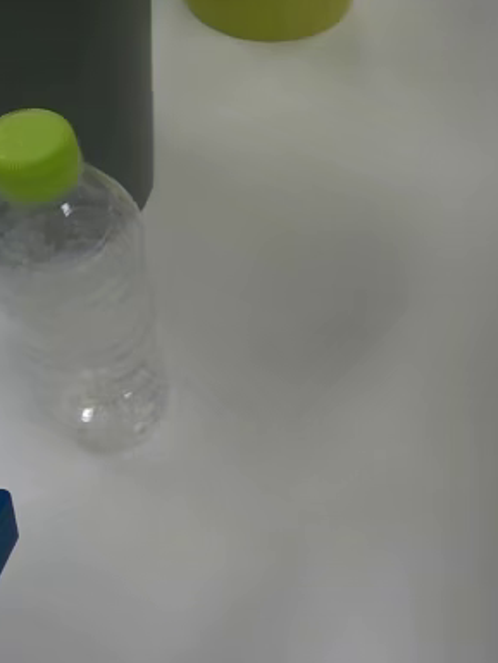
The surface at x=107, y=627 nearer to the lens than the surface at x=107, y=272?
No.
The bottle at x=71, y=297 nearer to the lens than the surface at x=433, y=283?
Yes.
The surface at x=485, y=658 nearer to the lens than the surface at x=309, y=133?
Yes.
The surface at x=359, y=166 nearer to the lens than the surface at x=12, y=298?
No.
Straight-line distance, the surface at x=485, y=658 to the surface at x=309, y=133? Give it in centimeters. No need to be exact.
37 cm.
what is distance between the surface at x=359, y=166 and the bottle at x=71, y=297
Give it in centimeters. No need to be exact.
31 cm.
